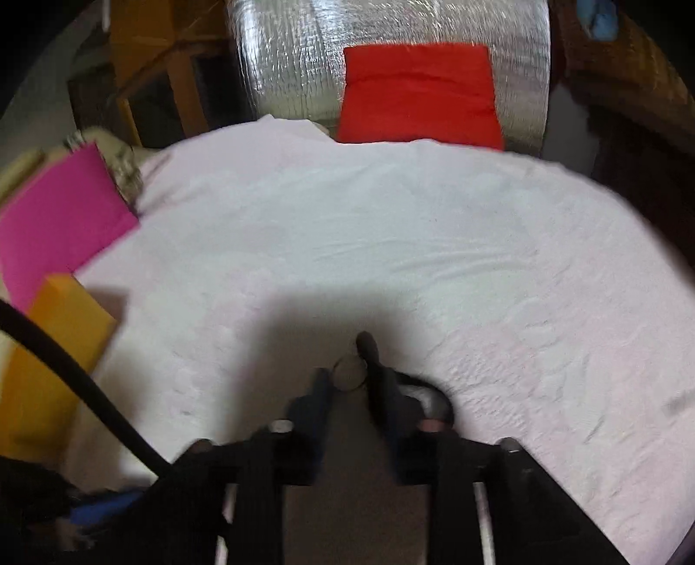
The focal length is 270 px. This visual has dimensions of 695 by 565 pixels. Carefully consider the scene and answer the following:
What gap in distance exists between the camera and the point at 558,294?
0.479ft

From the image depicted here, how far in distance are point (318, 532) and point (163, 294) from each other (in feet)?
0.733

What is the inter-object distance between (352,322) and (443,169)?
0.271 metres

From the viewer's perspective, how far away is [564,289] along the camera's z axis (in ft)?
0.488

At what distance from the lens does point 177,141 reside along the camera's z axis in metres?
0.643

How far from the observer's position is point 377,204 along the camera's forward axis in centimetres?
24.3

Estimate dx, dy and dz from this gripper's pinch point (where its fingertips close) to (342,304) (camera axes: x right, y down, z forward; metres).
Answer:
(-0.007, -0.037, 0.032)

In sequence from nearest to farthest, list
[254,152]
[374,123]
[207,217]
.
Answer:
[207,217], [254,152], [374,123]

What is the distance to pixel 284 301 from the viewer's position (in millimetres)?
169

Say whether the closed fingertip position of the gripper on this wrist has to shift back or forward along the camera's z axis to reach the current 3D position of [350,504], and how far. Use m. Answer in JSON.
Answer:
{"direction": "back", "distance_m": 0.040}

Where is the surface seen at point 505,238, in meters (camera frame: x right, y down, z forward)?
(0.128, -0.056, 0.190)

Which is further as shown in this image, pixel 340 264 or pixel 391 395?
pixel 340 264

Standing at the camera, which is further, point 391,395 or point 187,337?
point 187,337

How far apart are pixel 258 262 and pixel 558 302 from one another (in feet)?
0.744

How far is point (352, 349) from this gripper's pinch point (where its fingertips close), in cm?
1.7

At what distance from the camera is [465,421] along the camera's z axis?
0.348ft

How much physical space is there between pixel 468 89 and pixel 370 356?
2.238ft

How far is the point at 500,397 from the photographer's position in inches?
4.35

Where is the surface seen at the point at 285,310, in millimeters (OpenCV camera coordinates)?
(-42, 3, 164)

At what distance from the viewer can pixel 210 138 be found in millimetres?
444

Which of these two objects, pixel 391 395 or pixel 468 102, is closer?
pixel 391 395

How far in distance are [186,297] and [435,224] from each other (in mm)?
217

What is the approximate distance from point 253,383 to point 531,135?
92.3 cm

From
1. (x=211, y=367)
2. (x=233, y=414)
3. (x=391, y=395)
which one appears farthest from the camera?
(x=211, y=367)

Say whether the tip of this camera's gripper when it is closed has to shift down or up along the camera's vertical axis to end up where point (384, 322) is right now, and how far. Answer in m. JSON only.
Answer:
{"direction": "up", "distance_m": 0.027}

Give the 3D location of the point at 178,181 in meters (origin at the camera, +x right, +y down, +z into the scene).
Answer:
(-0.354, -0.256, 0.418)

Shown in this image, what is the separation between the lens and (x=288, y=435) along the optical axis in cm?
7.6
